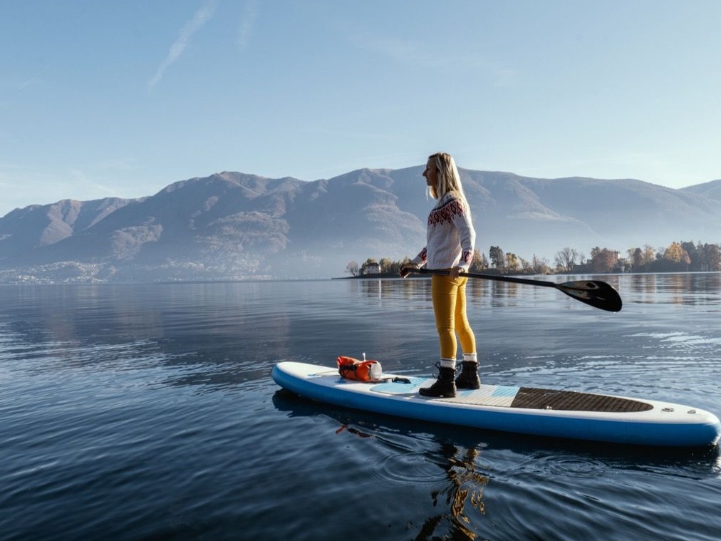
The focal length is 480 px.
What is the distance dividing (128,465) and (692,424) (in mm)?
7183

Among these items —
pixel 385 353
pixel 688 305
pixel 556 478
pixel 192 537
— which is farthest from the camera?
pixel 688 305

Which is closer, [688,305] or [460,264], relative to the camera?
[460,264]

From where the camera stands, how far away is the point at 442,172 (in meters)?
7.94

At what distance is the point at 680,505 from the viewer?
4.70 metres

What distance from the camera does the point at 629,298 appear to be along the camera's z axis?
40379 millimetres

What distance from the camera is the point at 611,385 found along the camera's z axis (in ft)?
31.6

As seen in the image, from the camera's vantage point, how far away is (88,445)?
716cm

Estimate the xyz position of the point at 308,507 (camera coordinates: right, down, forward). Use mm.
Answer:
(-520, 2417, 4917)

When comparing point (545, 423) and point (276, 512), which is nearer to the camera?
point (276, 512)

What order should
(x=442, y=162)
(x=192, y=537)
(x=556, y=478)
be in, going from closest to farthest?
(x=192, y=537) < (x=556, y=478) < (x=442, y=162)

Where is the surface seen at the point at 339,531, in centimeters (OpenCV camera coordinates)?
(-19, 240, 444)

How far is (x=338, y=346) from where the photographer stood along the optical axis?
55.2 ft

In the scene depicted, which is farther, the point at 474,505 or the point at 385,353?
the point at 385,353

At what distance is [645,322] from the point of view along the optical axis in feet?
70.6

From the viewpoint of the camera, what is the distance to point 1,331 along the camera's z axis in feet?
82.9

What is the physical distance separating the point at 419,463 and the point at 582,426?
7.64 ft

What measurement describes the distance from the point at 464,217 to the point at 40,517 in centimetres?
647

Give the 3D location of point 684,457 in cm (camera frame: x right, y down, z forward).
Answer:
(405, 234, 591)

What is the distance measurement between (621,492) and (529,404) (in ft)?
7.13

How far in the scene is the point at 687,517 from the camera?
446cm

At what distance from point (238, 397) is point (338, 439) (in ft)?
11.4

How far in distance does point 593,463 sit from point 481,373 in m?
5.65
